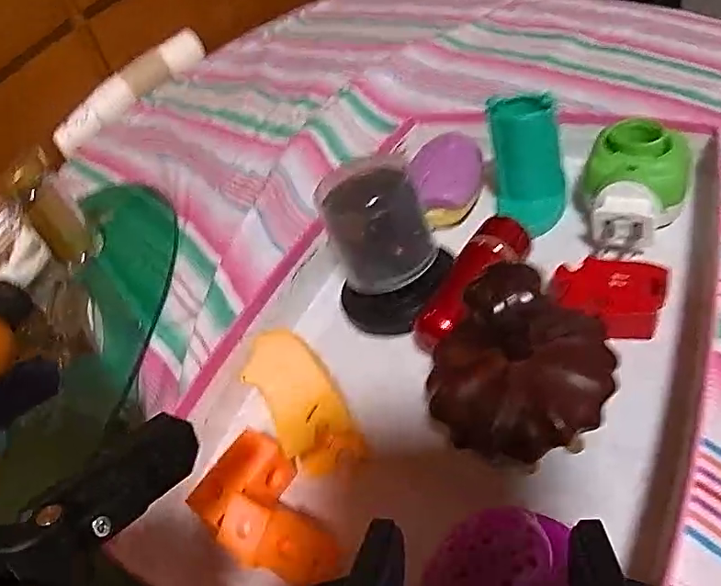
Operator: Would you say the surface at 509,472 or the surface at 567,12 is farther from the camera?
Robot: Farther: the surface at 567,12
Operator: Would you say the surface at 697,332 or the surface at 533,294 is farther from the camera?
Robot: Farther: the surface at 697,332
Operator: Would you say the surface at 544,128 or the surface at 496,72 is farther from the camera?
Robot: Farther: the surface at 496,72
